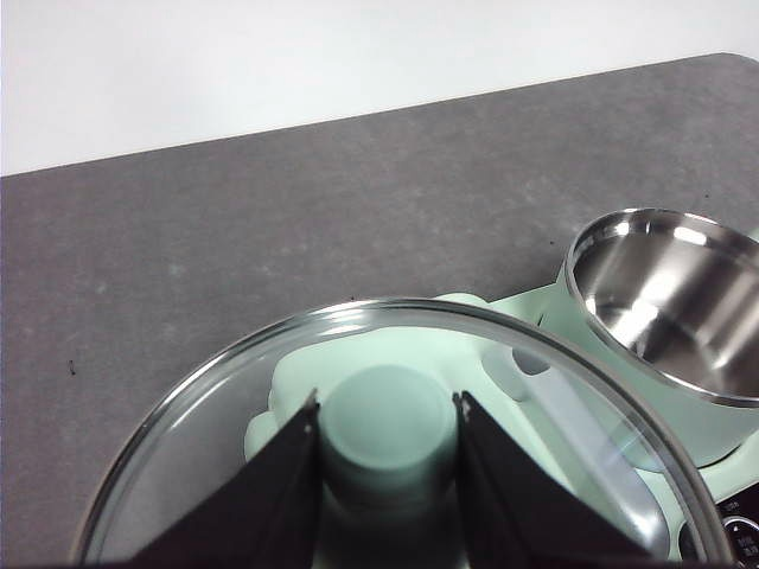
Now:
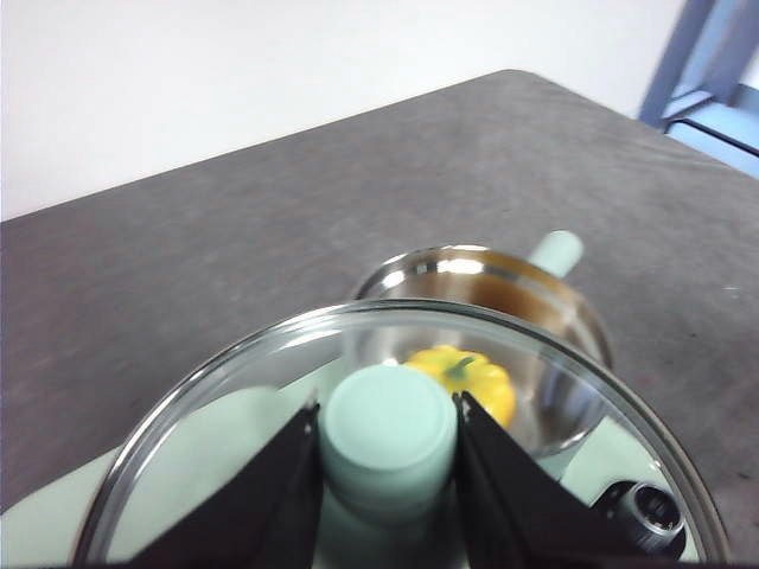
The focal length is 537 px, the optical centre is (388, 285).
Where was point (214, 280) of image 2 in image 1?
[417, 212]
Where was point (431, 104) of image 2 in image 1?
[638, 79]
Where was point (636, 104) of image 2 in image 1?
out of view
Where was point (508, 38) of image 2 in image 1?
[733, 20]
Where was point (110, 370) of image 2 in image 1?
[331, 269]
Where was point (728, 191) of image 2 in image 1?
out of view
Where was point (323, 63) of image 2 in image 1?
[542, 24]
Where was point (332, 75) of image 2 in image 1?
[548, 37]
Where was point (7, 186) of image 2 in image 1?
[260, 104]
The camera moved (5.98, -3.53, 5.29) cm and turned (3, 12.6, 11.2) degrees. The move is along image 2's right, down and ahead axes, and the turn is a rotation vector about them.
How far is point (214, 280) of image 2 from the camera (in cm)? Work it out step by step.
Same point in image 1: (417, 212)
Lens distortion: small
With the camera's turn undone = (417, 212) rotated by (-3, -12.6, -11.2) degrees = (287, 247)
Disparity in x = 287 − 214 = 73 px
Pixels from centre = 287 − 388 = -101 px
Depth = (focal length × move right − pixels from centre × move ahead) / disparity = (537 × 5.98 − (-101) × 5.29) / 73 = (3211.26 − (-534.29)) / 73 = 3745.55 / 73 = 51.3 cm
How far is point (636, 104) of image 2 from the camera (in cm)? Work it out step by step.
Same point in image 1: out of view, so can't triangulate
Depth ≈ 143.5 cm
